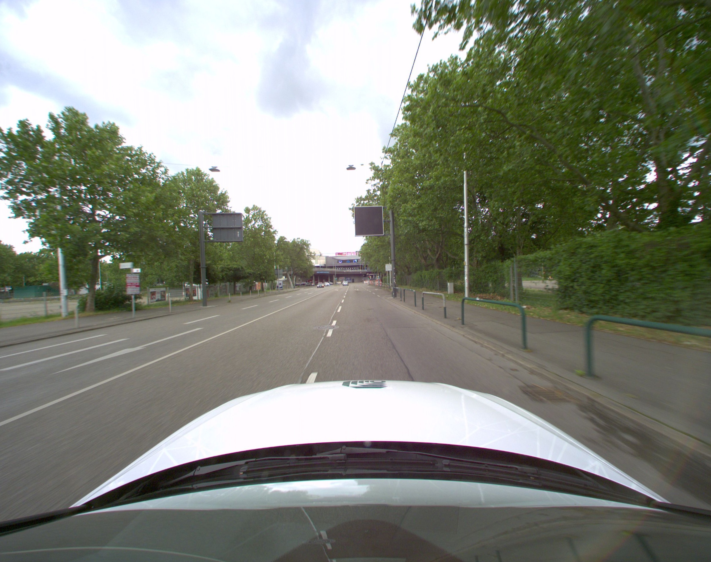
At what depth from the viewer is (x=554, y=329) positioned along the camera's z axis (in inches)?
268

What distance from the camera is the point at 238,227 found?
874 inches

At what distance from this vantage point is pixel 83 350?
23.6 ft

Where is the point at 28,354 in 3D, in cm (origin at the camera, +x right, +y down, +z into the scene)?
(-892, 199, 715)

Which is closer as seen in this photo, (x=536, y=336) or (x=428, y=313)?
(x=536, y=336)

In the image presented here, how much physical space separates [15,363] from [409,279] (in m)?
45.4

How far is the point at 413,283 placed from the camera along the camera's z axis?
42790 millimetres

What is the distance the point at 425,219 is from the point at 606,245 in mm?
11332

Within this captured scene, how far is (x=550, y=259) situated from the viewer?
1013 centimetres

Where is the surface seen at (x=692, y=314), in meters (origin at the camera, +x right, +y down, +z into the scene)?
(7.17, 0.75, 5.75)

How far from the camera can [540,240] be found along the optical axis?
29.2m

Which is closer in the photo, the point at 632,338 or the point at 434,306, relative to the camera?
the point at 632,338

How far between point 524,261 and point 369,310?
741cm

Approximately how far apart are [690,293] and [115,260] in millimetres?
27532

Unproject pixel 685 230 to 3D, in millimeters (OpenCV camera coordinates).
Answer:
(7473, -1105, 6119)

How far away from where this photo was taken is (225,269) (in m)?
34.9

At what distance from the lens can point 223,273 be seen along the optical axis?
34.6 meters

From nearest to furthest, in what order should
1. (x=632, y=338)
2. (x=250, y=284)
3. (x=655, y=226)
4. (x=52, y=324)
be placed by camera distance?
(x=632, y=338) < (x=655, y=226) < (x=52, y=324) < (x=250, y=284)

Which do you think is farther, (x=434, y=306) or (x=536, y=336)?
(x=434, y=306)

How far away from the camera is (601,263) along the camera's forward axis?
781 centimetres

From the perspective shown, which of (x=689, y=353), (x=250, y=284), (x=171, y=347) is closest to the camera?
(x=689, y=353)

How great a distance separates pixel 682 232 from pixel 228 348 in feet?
35.7

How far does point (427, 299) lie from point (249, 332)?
12.6m
